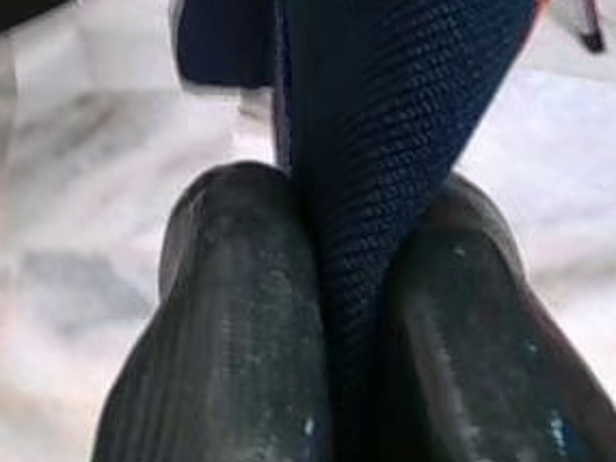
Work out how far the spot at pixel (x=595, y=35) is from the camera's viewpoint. The spot at pixel (x=595, y=35) is at a depth of 119.8 cm.
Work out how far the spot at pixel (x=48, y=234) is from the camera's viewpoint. The spot at pixel (x=48, y=234) is at a depth of 105.2 cm.
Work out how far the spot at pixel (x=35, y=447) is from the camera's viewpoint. The spot at pixel (x=35, y=447) is at a depth of 88.0 cm.
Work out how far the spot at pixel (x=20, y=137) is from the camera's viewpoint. The spot at pixel (x=20, y=137) is at a depth of 116.7 cm.
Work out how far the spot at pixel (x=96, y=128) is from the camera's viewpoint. The spot at pixel (x=96, y=128) is at a depth of 117.0 cm.
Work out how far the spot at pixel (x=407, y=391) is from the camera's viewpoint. The spot at pixel (x=407, y=391) is at a depth of 6.3 cm.
